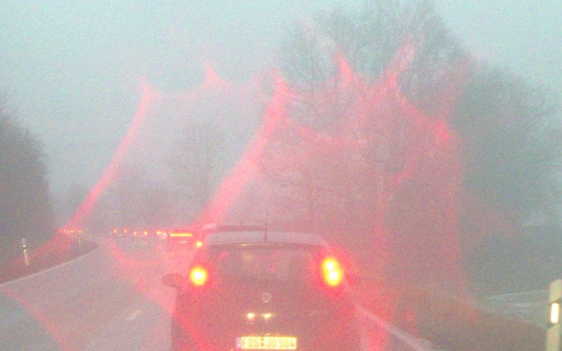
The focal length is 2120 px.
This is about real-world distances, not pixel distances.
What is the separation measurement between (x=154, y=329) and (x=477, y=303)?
437cm

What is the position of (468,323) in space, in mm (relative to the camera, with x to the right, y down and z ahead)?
(1855, 1450, 20878)

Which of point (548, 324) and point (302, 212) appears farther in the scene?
point (548, 324)

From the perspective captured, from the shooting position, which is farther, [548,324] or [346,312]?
[548,324]

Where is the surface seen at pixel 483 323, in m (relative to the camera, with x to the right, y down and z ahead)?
(1.99, 1.45, 20.82)

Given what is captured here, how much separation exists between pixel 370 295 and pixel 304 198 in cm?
103

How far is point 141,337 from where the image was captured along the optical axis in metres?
17.6

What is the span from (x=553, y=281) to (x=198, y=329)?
475 cm

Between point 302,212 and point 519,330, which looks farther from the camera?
point 519,330

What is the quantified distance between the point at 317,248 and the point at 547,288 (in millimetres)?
4015

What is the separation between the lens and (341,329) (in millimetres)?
17436

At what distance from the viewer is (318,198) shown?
17.8m

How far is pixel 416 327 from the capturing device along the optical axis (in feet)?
57.6

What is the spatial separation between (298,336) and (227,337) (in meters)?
0.59

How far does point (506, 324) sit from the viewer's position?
68.3 feet

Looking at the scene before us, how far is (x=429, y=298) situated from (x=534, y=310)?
368cm

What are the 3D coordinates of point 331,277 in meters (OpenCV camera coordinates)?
(0.42, 0.83, 17.52)

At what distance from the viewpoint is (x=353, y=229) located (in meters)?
17.8

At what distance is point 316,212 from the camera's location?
691 inches

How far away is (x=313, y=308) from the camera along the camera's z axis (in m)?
17.5

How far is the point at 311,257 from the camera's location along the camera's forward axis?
57.9ft
